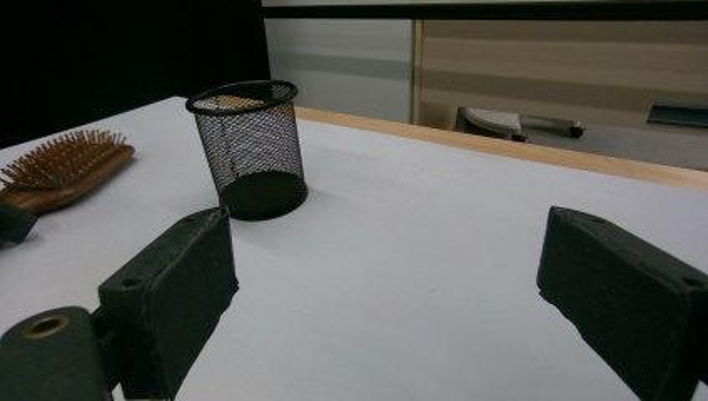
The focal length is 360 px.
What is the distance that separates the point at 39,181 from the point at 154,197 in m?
0.110

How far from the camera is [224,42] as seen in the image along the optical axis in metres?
1.445

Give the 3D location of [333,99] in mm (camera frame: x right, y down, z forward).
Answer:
(-93, -472, 1701)

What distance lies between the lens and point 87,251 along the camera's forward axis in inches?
11.17

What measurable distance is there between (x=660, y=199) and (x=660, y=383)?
0.318 meters

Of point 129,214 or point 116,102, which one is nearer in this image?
point 129,214

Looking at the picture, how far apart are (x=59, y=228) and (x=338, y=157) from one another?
0.879 ft

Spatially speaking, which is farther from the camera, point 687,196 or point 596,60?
point 596,60

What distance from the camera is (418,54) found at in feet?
4.683

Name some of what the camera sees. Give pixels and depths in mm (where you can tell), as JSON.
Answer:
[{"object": "hairbrush", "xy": [64, 171], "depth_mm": 354}, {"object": "mesh cup", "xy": [247, 151]}]

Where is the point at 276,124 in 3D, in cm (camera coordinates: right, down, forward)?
(-5.9, -5.8, 28.0)

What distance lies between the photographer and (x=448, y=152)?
408mm

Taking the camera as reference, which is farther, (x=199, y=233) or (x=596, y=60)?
(x=596, y=60)

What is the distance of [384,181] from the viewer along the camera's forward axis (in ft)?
1.173

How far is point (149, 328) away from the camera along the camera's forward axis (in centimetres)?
6.1

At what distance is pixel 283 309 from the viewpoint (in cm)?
22.4

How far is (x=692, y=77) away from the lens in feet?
3.440

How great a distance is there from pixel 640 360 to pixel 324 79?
1.719 m
